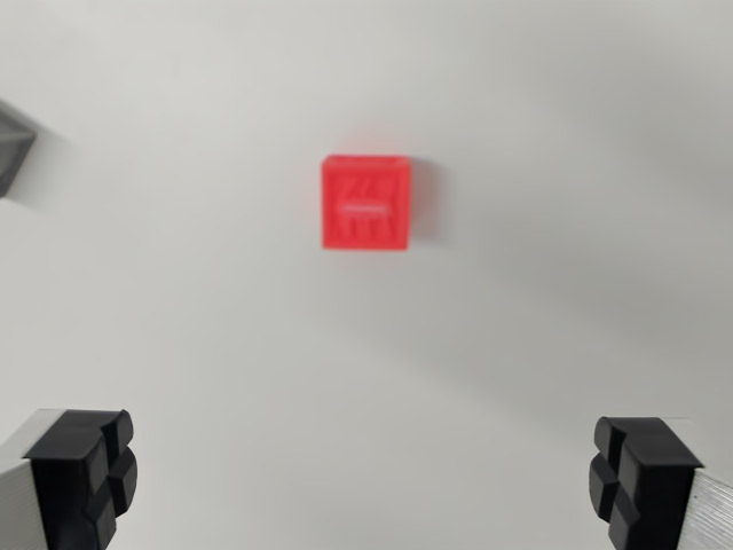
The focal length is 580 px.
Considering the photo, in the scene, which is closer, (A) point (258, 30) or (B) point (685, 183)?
(A) point (258, 30)

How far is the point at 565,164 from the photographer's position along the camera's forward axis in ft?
1.300

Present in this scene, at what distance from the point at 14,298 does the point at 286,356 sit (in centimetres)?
19.8

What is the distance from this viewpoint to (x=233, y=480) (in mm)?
460

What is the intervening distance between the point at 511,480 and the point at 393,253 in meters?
0.208

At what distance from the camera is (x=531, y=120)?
0.389 metres

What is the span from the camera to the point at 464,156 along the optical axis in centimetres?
39.4

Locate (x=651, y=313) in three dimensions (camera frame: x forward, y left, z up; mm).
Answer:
(425, -200, -27)

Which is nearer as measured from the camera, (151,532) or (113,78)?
(113,78)

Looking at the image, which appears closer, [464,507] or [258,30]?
[258,30]

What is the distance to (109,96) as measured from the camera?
38.3 cm

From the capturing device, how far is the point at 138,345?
1.409 feet

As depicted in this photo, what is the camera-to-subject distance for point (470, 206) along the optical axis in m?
0.404

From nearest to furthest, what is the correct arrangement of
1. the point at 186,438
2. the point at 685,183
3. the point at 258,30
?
the point at 258,30
the point at 685,183
the point at 186,438

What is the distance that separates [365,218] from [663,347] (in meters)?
0.249

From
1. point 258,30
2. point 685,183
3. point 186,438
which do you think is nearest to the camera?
point 258,30

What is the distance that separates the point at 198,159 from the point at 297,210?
0.241 feet

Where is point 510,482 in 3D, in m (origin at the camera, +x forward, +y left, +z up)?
(0.462, -0.106, -0.164)

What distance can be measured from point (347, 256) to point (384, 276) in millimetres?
30

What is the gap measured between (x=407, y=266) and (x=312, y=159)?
0.327 feet

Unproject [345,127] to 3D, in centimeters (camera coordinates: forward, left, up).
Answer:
(38.9, 2.1, 10.0)

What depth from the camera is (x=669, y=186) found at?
40.1 cm

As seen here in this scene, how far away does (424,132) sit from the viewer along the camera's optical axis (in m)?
0.390
